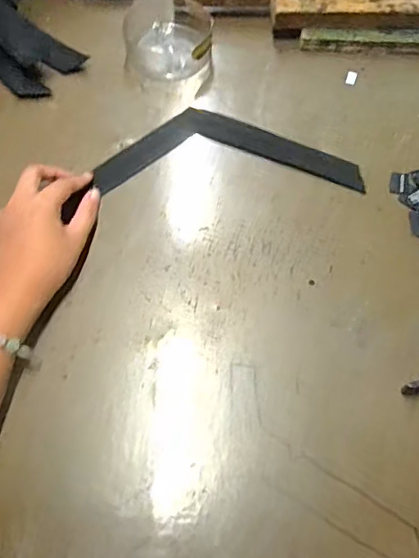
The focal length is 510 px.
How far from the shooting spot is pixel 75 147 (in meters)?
0.512

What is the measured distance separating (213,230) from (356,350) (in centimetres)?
16.4

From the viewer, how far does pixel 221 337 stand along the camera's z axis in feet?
1.421

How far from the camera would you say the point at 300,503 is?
1.264ft

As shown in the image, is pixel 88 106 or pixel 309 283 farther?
pixel 88 106

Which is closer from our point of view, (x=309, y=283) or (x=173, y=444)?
(x=173, y=444)

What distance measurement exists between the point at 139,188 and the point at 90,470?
244 mm

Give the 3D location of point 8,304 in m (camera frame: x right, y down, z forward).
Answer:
(-0.154, 0.017, 0.405)

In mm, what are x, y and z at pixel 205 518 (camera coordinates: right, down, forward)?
(-1, 166, 384)

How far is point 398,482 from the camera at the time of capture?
0.389 metres

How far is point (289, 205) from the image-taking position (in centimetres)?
48.3

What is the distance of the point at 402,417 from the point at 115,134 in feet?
1.235

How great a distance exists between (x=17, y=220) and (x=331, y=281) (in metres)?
0.270

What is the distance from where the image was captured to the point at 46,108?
52.9 cm

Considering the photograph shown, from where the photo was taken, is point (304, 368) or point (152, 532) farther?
point (304, 368)

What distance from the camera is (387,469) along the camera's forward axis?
39.3cm

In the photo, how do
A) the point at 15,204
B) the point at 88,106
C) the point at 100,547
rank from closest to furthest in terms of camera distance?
the point at 100,547 < the point at 15,204 < the point at 88,106

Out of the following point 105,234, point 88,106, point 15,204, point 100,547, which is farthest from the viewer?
point 88,106

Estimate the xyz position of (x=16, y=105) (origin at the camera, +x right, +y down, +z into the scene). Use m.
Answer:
(-0.202, -0.185, 0.527)

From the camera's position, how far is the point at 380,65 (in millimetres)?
555

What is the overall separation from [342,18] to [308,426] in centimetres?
44.1

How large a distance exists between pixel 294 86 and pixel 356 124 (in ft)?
0.280

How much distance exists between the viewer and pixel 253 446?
1.302ft
